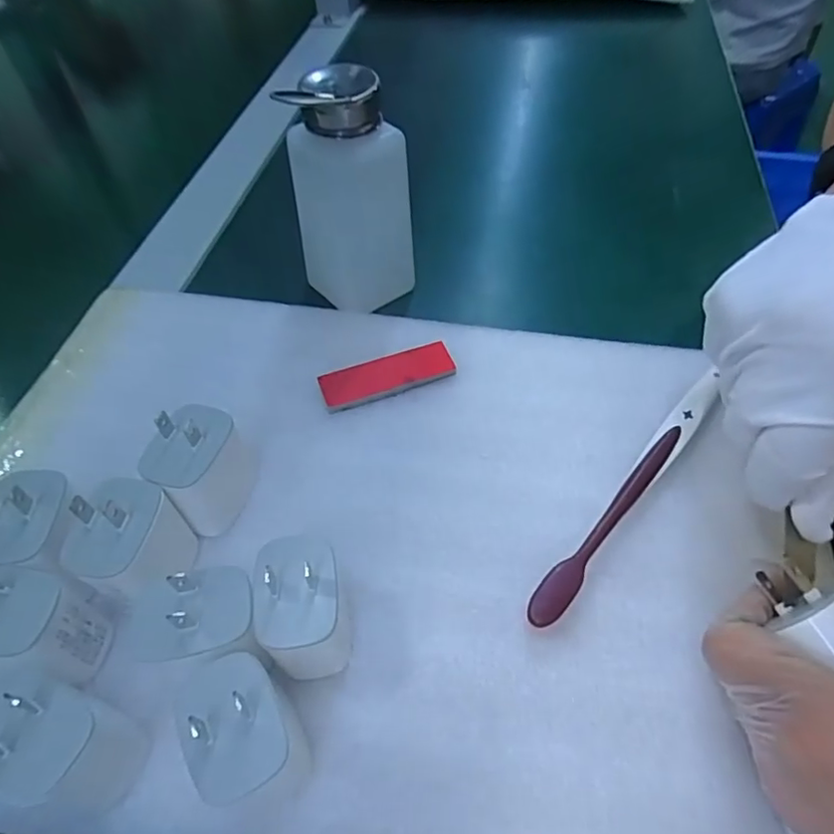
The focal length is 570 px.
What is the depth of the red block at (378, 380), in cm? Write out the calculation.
Edges: (322, 396), (452, 357)
Actual size across the line of sight ≈ 7.5 cm
Size in pixels = √((452 − 322)² + (396 − 357)²) = 136 px
Distance from the camera = focal length × actual size / size in pixels = 570 × 7.5 / 136 = 31.4 cm
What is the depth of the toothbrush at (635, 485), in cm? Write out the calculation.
Edges: (716, 372), (531, 625)
Actual size across the line of sight ≈ 14.8 cm
Size in pixels = √((716 − 531)² + (625 − 372)²) = 313 px
Distance from the camera = focal length × actual size / size in pixels = 570 × 14.8 / 313 = 27.0 cm
